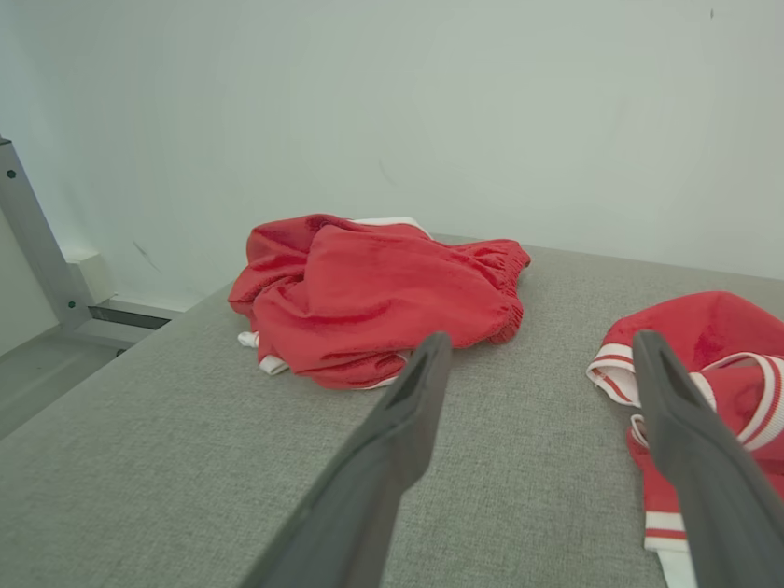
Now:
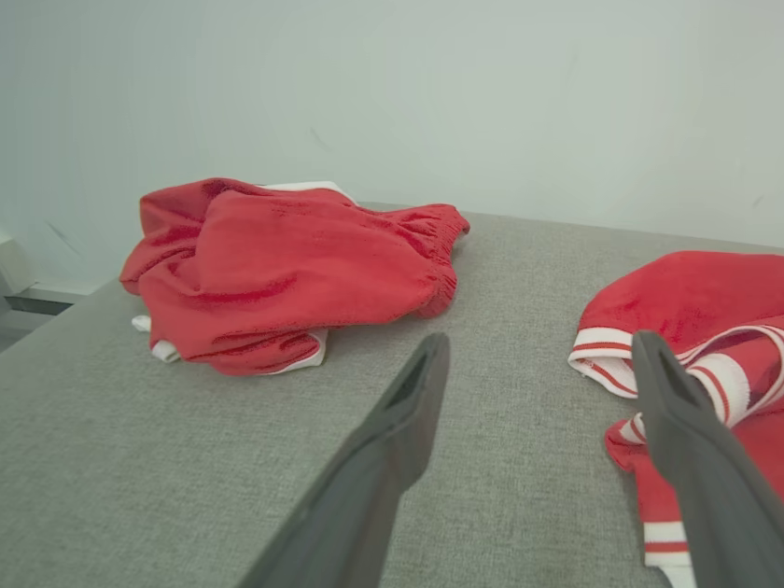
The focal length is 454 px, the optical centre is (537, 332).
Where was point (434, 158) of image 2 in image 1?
[490, 193]
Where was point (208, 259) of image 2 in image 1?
[316, 286]
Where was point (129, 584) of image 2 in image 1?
[250, 567]
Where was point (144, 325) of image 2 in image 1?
[248, 340]
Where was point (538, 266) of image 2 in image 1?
[593, 299]
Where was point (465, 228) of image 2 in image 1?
[527, 261]
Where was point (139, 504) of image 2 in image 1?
[255, 498]
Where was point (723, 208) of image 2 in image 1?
[767, 246]
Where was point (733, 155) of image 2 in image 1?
[777, 196]
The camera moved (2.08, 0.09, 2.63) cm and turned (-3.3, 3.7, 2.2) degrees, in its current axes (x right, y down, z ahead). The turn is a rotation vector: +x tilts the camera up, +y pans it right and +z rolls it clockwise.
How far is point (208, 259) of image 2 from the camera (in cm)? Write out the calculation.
Match in image 1: (316, 286)
Lens distortion: too large to triangulate
Estimated depth ~ 22.9 cm
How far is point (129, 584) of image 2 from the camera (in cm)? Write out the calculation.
Match in image 1: (250, 567)
Lens distortion: too large to triangulate
Estimated depth ~ 15.9 cm
